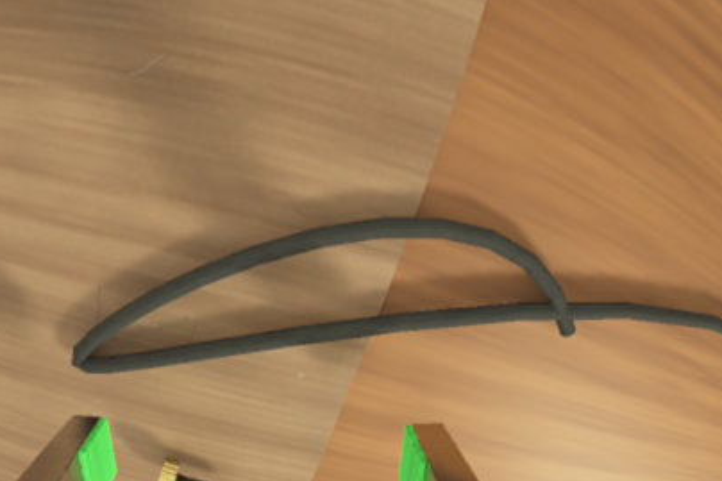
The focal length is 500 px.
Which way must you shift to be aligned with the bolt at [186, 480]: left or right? From what I can see, left.
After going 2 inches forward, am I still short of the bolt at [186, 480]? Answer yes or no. No.
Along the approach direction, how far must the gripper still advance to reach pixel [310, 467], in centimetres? Estimated 2.3 centimetres.
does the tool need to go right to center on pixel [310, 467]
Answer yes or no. Yes.
